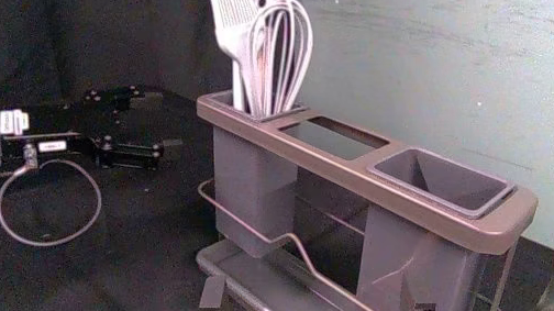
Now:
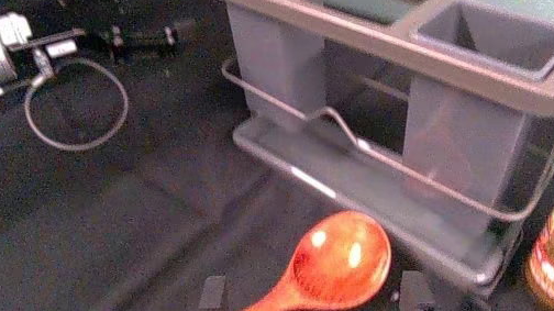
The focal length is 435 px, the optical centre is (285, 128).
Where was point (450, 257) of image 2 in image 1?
out of view
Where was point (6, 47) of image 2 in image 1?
[0, 136]
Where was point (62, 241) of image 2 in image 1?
out of view
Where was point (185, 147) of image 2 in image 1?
[146, 261]
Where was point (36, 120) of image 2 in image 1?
[5, 212]
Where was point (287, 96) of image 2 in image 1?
[255, 218]
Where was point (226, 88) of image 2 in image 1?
[200, 212]
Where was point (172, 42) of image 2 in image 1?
[156, 155]
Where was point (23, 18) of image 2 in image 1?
[26, 114]
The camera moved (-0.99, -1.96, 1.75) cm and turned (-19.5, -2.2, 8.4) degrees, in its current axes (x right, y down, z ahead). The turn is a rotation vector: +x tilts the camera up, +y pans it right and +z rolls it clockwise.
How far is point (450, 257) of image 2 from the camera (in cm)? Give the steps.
Same point in image 1: out of view, so can't triangulate
Depth by eye ≈ 27.9 cm
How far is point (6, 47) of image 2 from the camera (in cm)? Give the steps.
Same point in image 1: (0, 136)
Lens distortion: small
Without the rotation = (0, 136) rotated by (19.5, 2.2, -8.4) degrees = (7, 27)
Parallax in y = 27 - 47 = -20 px
Pixels from centre = 27 - 128 = -101 px
Depth = (focal length * move down - pixels from centre * move ahead) / parallax = (435 * (-1.96) - (-101) * 1.75) / (-20) = (-852.6 - (-176.75)) / (-20) = -675.85 / (-20) = 33.8 cm
